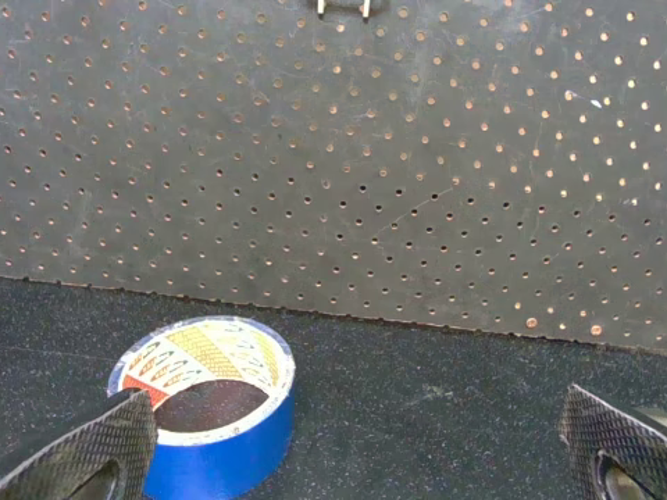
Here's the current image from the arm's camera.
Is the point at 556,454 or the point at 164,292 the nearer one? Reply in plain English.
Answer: The nearer one is the point at 556,454.
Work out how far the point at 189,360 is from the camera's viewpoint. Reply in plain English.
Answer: About 11 inches from the camera.
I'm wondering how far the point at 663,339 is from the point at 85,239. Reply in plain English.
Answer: That's roughly 18 inches.
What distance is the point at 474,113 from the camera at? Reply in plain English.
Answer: About 12 inches.
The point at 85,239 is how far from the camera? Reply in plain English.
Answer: Approximately 14 inches.
